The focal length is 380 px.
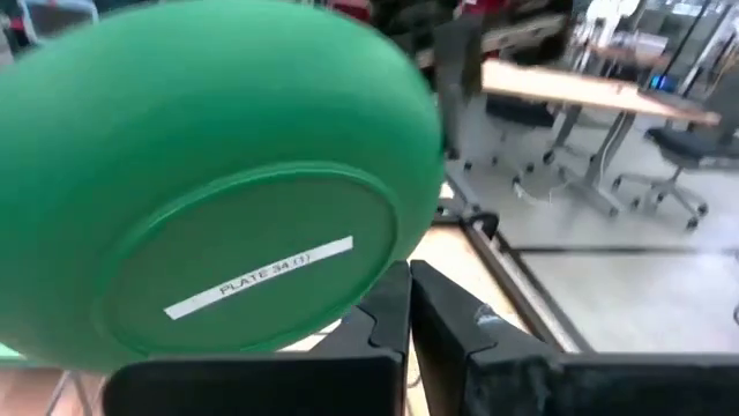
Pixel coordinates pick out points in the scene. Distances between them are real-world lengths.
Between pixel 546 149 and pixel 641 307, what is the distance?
1.746 m

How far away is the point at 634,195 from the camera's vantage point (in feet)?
9.747

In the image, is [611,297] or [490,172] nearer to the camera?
[611,297]

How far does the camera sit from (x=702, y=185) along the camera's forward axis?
3334 mm

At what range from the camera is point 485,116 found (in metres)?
2.516

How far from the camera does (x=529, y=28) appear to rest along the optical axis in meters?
0.232

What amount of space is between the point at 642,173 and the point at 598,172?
0.634 meters

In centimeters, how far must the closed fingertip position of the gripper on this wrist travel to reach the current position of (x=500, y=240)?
215.8

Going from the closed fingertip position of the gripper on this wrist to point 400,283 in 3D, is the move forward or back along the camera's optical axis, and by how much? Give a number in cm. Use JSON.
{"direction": "back", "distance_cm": 2.2}

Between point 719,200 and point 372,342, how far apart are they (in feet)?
14.078

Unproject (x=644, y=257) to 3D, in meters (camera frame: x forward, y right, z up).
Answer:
(2.269, 1.669, -0.290)

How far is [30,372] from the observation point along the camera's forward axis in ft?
1.169

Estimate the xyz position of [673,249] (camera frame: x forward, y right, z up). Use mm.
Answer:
(2408, 1960, -256)

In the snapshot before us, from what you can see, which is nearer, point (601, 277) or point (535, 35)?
point (535, 35)

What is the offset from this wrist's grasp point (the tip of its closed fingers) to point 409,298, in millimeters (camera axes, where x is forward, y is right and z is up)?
(-27, -2, -1)

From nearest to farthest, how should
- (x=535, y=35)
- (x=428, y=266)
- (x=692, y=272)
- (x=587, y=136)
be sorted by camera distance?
(x=428, y=266), (x=535, y=35), (x=692, y=272), (x=587, y=136)

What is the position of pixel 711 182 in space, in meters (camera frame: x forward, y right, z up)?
(3.446, 3.160, 0.258)

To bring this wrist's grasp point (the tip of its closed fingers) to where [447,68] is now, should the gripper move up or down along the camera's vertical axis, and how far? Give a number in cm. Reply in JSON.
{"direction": "up", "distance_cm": 10.4}

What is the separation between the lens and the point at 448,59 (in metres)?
0.225

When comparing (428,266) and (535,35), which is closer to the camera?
(428,266)

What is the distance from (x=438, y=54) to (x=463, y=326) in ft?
0.647

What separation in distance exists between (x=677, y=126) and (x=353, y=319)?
3680mm

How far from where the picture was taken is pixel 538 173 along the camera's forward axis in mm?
3022

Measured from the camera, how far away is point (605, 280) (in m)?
1.999

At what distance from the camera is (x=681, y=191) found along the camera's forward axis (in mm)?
2931

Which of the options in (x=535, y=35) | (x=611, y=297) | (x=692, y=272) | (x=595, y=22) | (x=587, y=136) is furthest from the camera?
(x=587, y=136)

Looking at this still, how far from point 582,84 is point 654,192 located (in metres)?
1.269
